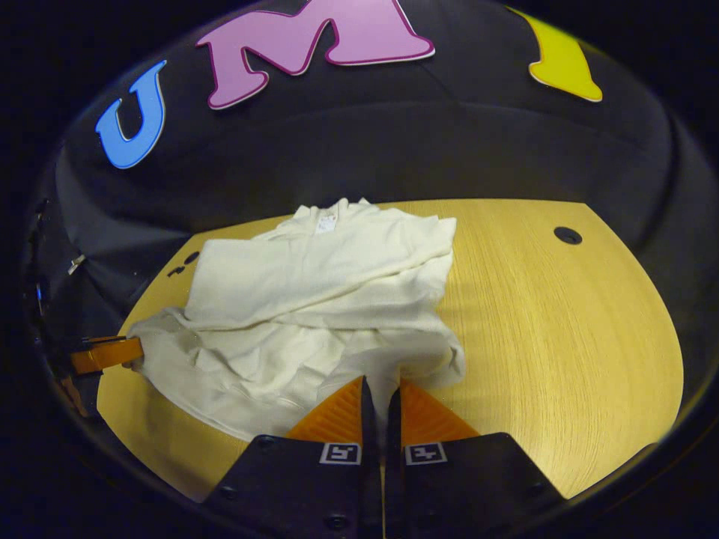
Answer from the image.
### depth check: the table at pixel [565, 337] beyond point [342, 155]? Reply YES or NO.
NO.

